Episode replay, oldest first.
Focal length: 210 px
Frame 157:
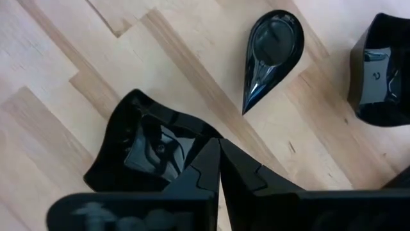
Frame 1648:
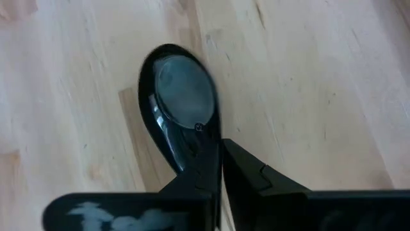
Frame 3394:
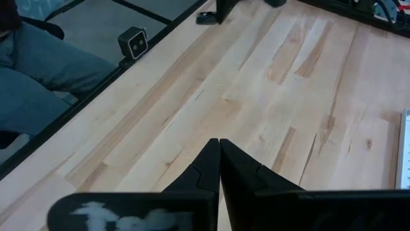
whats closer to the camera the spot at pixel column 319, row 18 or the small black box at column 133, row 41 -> The small black box at column 133, row 41.
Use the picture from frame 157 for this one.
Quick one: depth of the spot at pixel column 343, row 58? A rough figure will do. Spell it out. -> Nineteen centimetres.
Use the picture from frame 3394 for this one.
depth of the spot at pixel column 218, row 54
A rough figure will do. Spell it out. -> Forty-five centimetres.
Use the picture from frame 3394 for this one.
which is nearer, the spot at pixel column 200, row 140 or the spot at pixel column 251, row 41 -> The spot at pixel column 200, row 140.
